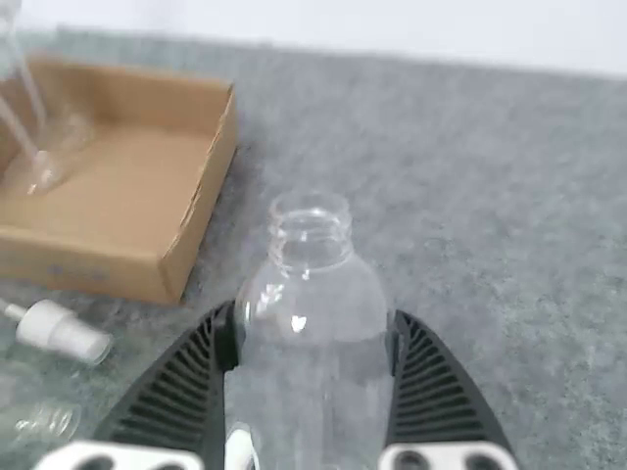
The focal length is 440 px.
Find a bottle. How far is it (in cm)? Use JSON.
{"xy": [310, 386], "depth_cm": 12.4}
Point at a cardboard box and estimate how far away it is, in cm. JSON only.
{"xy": [119, 230], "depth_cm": 28.7}
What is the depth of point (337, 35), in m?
0.447
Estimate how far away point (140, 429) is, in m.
0.083
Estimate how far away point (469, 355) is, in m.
0.247
